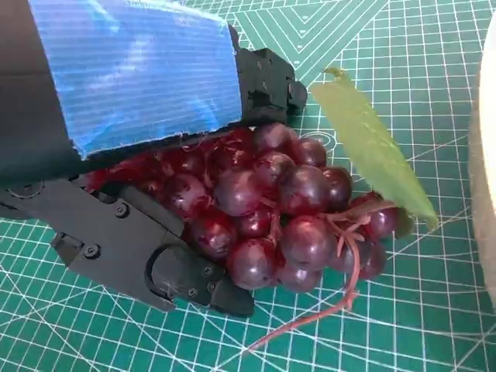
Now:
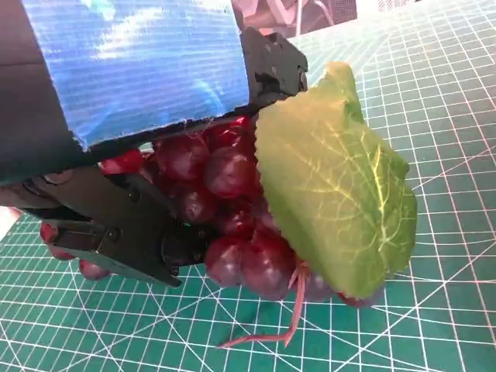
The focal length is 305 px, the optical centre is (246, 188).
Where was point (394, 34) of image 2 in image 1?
out of view
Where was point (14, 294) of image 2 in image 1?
out of view
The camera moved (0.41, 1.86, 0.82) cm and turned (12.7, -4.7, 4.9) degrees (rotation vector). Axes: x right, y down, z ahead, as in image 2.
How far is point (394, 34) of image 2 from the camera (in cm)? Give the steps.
Same point in image 1: out of view, so can't triangulate
Estimated depth ≈ 23.2 cm
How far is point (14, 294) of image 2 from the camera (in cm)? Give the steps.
Same point in image 1: out of view, so can't triangulate
Estimated depth ≈ 17.6 cm
